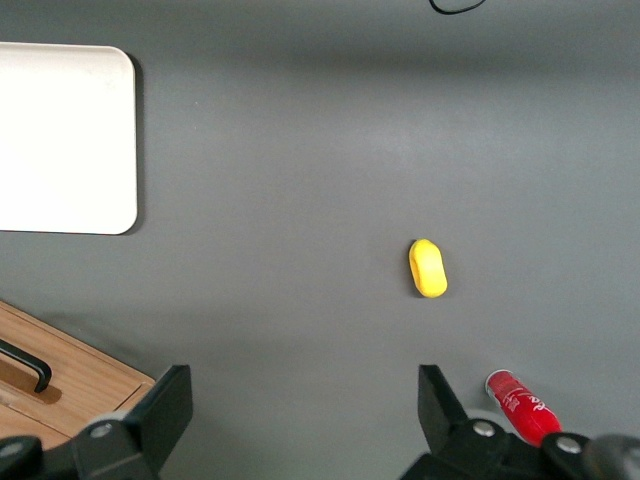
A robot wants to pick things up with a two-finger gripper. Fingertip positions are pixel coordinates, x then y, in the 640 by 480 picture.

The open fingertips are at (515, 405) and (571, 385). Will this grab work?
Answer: No

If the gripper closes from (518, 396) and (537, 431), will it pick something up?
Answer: Yes

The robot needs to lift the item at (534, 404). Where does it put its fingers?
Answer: [[504, 423], [559, 403]]

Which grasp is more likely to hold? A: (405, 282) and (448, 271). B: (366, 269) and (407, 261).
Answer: A

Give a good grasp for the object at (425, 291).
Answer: [[404, 272], [445, 262]]

